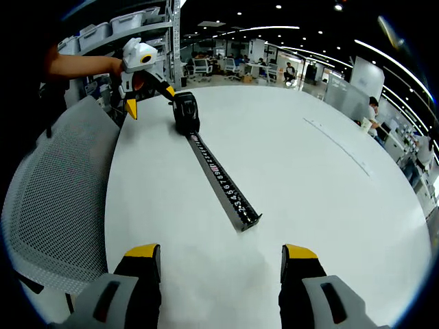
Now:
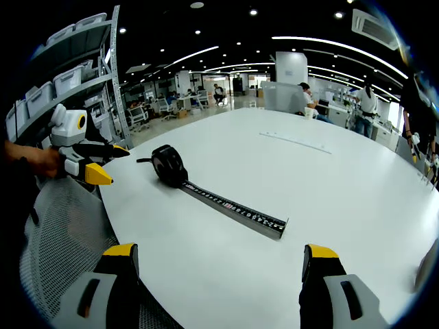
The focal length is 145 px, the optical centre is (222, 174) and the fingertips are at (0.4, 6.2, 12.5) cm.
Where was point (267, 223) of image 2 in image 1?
[238, 206]
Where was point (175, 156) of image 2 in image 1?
[188, 103]
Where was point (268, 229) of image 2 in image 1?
[235, 213]
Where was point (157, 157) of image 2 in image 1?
[175, 100]
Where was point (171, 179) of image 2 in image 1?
[182, 125]
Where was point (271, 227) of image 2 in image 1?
[240, 213]
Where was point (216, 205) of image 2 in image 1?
[204, 163]
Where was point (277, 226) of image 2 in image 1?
[246, 215]
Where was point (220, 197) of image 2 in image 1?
[213, 157]
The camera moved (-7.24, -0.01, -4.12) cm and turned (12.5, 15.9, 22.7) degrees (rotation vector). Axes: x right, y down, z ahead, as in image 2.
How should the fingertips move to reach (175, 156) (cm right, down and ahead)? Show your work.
Same point in image 1: (188, 103)
Lens distortion: small
With the camera's turn undone = (188, 103) rotated by (-12.5, -15.9, -22.7) degrees = (125, 159)
Disparity in x = 125 - 175 = -50 px
Pixels from centre = 125 - 222 = -97 px
Depth = (focal length * move right - pixels from centre * move ahead) / disparity = (145 * (-7.24) - (-97) * (-4.12)) / (-50) = (-1049.8 - 399.64) / (-50) = -1449.44 / (-50) = 29.0 cm
Right of the camera ~ -9.9 cm
Down from the camera ~ -3.7 cm
Offset = (right, down, depth) - fingertips = (-9.9, -3.7, 29.0) - (0.4, 6.2, 12.5) = (-10.3, -9.9, 16.5) cm
Between the fingers? no
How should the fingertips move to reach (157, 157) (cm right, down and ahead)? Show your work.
Same point in image 1: (175, 100)
Lens distortion: too large to triangulate
Depth by eye ~ 29.8 cm
Right of the camera ~ -14.4 cm
Down from the camera ~ -3.8 cm
Offset = (right, down, depth) - fingertips = (-14.4, -3.8, 29.8) - (0.4, 6.2, 12.5) = (-14.8, -10.0, 17.3) cm
Between the fingers? no
